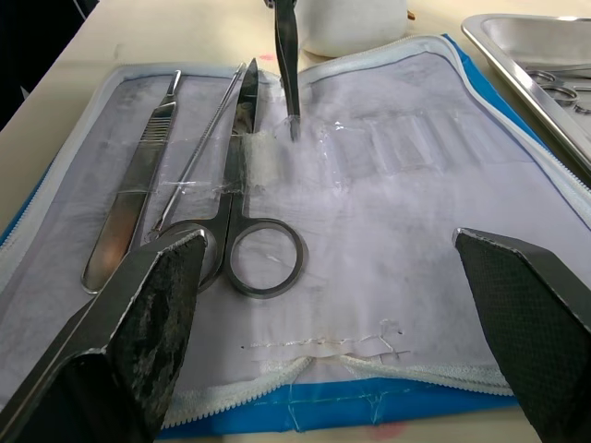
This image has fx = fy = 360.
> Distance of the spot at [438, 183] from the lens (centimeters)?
about 11.4 centimeters
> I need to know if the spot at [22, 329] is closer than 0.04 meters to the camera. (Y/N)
N
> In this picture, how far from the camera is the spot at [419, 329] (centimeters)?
about 8.4 centimeters
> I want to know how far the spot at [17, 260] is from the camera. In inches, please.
about 3.7 inches
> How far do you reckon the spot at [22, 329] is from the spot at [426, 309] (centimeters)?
about 9.3 centimeters
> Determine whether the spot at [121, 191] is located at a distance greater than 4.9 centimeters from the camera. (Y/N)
Y
